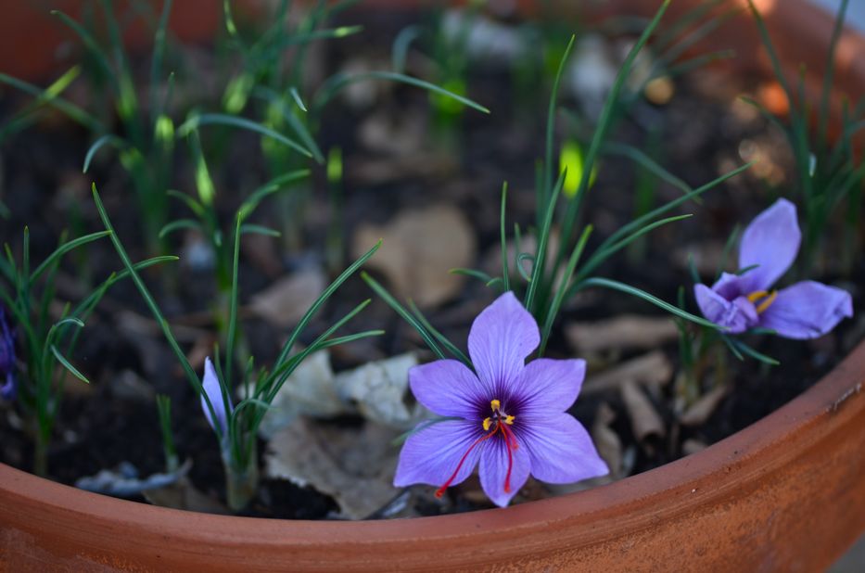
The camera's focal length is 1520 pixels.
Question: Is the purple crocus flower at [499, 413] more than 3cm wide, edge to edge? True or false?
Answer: True.

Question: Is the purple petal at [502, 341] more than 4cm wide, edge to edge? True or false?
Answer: False.

